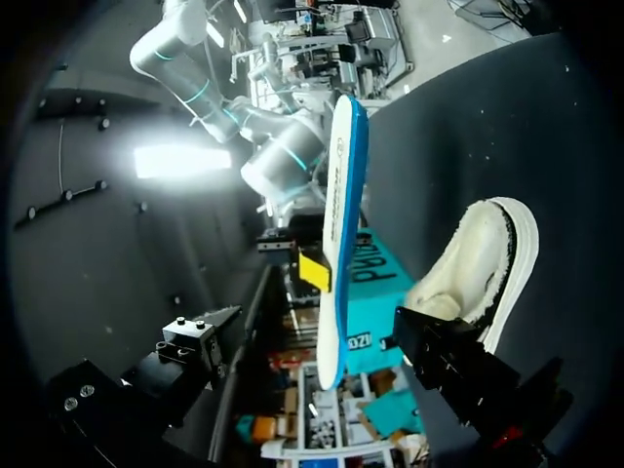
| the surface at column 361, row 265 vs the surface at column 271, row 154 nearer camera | surface at column 271, row 154 |
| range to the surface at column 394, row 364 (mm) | 476 |
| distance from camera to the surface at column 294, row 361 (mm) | 2533 |
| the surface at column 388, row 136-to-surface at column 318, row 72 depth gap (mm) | 2414 |
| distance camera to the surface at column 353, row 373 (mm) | 483 |
